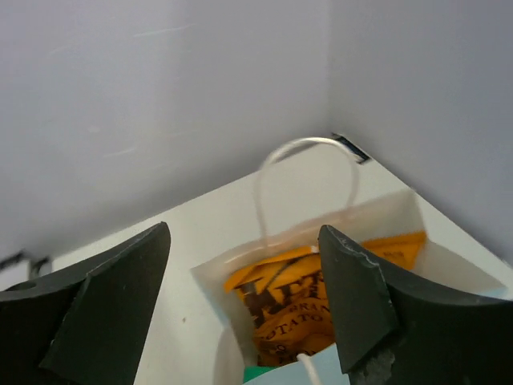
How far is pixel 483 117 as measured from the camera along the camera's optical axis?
43.5 cm

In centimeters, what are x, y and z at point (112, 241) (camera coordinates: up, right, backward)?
(-9.3, -30.1, -65.3)

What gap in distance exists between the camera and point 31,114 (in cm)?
49.1

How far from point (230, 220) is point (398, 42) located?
429 millimetres

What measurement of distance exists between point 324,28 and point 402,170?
1.085 ft

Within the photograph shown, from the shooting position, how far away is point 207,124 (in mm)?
647

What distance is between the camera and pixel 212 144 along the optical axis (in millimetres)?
681

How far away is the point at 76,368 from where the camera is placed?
0.247 ft

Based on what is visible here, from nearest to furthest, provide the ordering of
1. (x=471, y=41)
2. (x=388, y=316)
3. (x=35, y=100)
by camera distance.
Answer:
(x=388, y=316), (x=471, y=41), (x=35, y=100)

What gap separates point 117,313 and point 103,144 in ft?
1.807

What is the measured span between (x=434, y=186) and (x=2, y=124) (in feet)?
2.413

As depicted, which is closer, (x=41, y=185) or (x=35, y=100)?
(x=35, y=100)

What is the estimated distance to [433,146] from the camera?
539 mm

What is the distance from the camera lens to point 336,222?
262 millimetres

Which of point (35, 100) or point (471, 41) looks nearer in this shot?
point (471, 41)

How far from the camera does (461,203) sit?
1.775 ft

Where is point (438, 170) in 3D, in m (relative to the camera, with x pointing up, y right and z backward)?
(0.048, 0.322, -0.553)
